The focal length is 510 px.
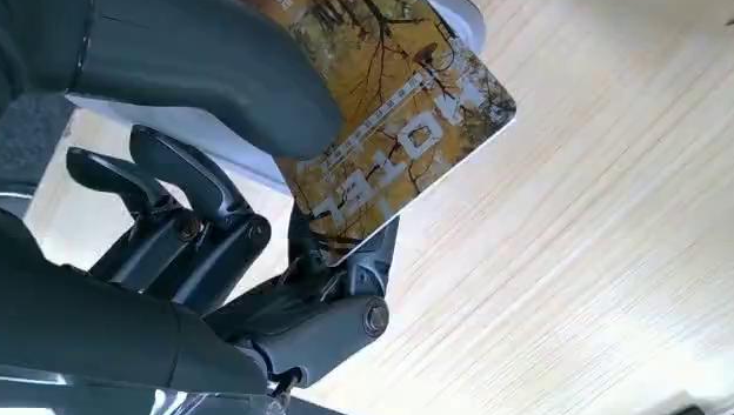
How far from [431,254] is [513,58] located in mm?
94

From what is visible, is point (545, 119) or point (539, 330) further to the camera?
point (539, 330)

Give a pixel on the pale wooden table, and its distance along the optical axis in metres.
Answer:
(592,273), 0.263 metres

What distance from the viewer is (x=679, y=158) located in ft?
0.750

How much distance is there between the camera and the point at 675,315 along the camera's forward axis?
29.6 cm

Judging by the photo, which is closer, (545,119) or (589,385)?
(545,119)

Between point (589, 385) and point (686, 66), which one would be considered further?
point (589, 385)

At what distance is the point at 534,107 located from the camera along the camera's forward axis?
0.202 metres

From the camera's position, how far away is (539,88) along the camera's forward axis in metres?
0.198

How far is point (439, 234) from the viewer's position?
231mm

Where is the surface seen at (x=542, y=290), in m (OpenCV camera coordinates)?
(0.089, 0.043, 0.265)

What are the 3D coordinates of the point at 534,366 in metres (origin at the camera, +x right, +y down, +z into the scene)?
(0.098, 0.093, 0.303)

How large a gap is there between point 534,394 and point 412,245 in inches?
6.20

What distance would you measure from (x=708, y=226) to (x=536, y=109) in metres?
0.124

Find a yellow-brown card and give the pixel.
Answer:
(392, 95)

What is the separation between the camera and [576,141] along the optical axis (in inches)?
8.44

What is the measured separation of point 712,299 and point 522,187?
15.4cm

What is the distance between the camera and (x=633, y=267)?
0.266 meters

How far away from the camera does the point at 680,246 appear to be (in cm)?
26.2
